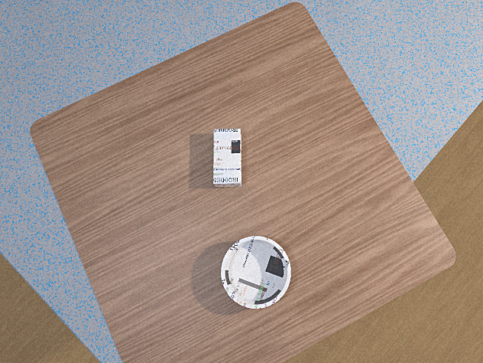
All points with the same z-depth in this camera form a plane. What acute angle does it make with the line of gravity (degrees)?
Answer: 79 deg
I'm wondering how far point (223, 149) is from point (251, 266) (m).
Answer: 0.119 m
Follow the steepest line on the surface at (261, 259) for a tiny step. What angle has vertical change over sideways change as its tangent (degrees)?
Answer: 0 deg
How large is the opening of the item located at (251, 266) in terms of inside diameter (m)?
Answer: 0.059 m
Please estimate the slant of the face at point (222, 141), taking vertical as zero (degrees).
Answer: 90 deg
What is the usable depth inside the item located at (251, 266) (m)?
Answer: 0.019 m
